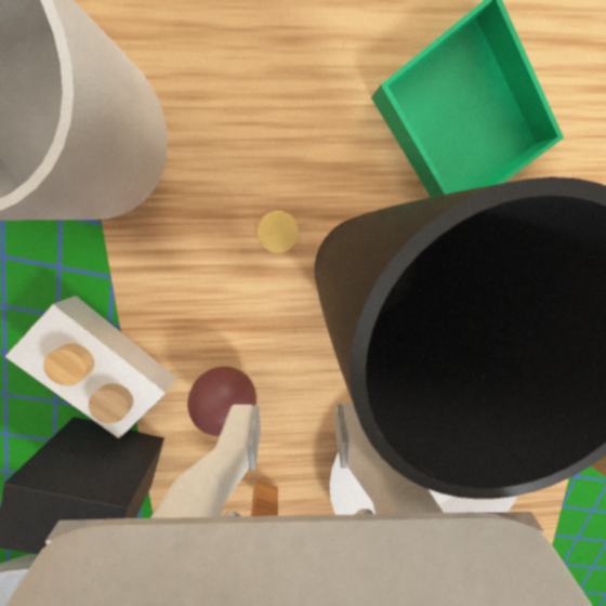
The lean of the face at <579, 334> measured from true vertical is 2 degrees.
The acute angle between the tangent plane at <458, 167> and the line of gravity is 90 degrees.
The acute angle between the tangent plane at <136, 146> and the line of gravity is 0 degrees.
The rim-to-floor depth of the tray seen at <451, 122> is 1.5 cm.
